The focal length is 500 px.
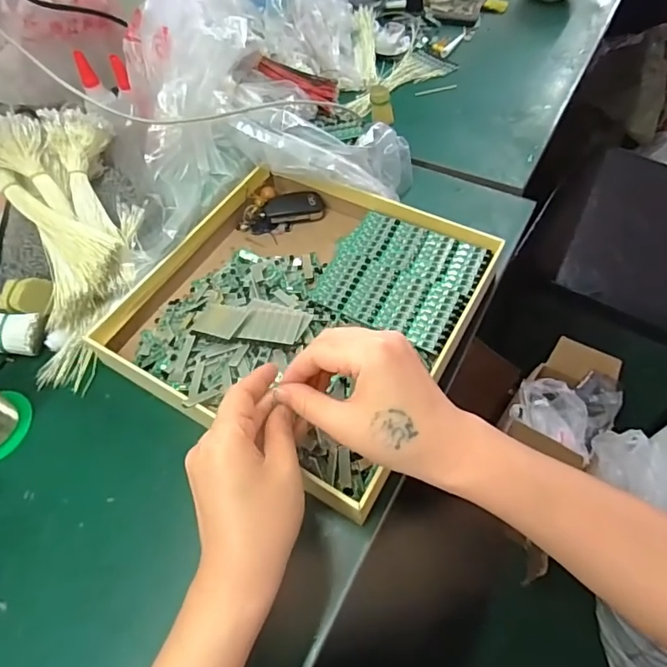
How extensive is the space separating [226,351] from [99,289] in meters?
0.15

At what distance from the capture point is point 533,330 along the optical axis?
109.3 cm

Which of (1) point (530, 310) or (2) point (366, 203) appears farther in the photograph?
(1) point (530, 310)

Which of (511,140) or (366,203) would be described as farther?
(511,140)

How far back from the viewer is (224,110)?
0.48 meters

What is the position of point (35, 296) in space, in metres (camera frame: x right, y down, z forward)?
(-0.282, -0.036, 0.468)

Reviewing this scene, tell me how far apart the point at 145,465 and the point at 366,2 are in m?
0.77

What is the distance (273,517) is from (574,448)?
0.60 m

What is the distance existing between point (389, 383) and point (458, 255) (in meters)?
0.23

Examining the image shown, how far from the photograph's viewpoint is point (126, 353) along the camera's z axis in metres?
0.48

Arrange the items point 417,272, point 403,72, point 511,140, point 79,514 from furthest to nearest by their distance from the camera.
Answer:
point 403,72 → point 511,140 → point 417,272 → point 79,514

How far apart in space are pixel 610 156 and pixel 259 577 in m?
1.13

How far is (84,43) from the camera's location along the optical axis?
58.0 centimetres

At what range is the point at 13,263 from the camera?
0.51m

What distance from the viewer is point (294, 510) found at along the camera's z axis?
11.69 inches

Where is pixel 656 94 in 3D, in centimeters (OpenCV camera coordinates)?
(88.5, -65.6, 131.1)

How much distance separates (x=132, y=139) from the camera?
48.7 cm

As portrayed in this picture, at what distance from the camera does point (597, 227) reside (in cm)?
95.9

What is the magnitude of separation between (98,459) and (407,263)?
1.059 feet

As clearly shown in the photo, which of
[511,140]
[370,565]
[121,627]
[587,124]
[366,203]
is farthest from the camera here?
[587,124]

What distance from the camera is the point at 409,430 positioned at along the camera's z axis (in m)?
0.29

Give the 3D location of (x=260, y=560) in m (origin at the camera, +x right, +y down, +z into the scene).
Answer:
(-0.039, 0.122, 0.282)
